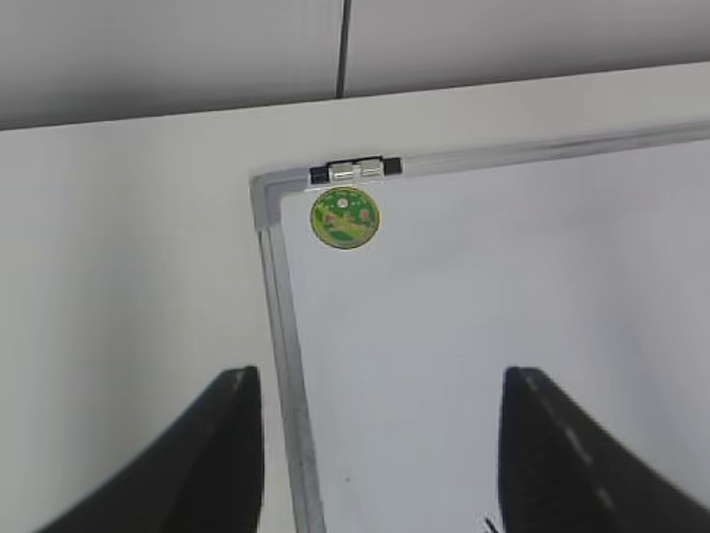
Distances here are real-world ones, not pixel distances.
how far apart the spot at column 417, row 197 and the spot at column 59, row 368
29.8 cm
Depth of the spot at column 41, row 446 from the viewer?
49.7 cm
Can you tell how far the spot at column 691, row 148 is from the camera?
62.5 cm
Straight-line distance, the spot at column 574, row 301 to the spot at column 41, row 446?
39.9 cm
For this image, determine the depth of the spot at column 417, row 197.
58.5 cm
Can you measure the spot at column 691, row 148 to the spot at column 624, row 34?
12.6 cm
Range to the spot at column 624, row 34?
66.2 cm
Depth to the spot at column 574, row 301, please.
56.2 cm
